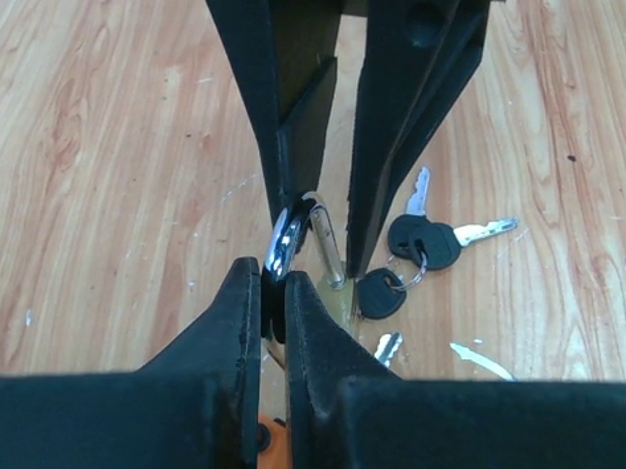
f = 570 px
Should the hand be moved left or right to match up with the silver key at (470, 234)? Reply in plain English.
Right, as far as I can tell.
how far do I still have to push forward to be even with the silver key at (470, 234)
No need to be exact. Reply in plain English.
9 cm.
